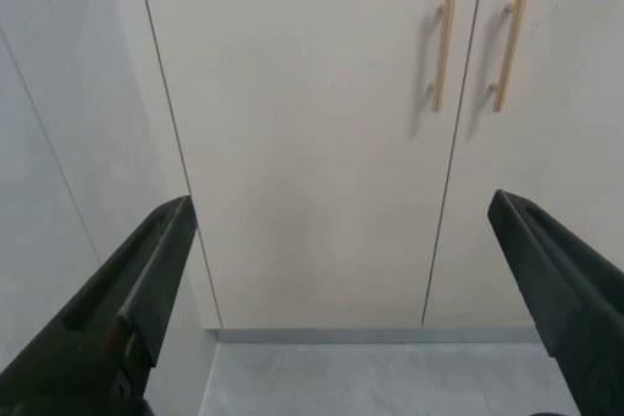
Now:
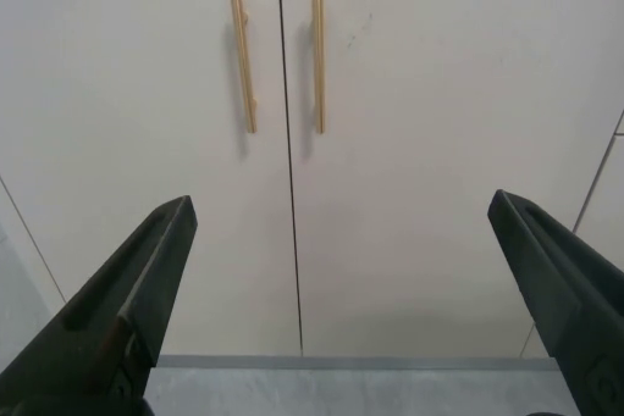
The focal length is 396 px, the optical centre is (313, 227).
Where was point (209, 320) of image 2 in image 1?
[340, 292]
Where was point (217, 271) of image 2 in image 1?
[361, 244]
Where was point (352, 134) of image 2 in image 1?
[513, 115]
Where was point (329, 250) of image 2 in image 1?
[467, 223]
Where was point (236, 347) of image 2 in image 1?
[358, 319]
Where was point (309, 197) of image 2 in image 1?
[462, 172]
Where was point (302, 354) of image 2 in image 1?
[420, 325]
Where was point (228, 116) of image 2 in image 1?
[410, 97]
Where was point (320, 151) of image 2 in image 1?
[482, 130]
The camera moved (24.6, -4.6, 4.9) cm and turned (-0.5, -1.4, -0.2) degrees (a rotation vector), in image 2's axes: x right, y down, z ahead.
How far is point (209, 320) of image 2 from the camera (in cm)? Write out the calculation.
In image 1: (340, 292)
Lens distortion: small
Without the rotation = (340, 292) rotated by (0.5, 1.4, 0.2) degrees = (349, 289)
Disparity in x = 349 - 209 = 140 px
Pixels from centre = 349 - 313 = 36 px
Depth = (focal length * move right - pixels from centre * move ahead) / disparity = (396 * 24.6 - 36 * 4.9) / 140 = (9741.6 - 176.4) / 140 = 9565.2 / 140 = 68.3 cm
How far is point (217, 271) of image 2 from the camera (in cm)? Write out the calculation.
In image 1: (361, 244)
Lens distortion: small
Without the rotation = (361, 244) rotated by (0.5, 1.4, 0.2) degrees = (371, 241)
Disparity in x = 371 - 217 = 154 px
Pixels from centre = 371 - 313 = 58 px
Depth = (focal length * move right - pixels from centre * move ahead) / disparity = (396 * 24.6 - 58 * 4.9) / 154 = (9741.6 - 284.2) / 154 = 9457.4 / 154 = 61.4 cm
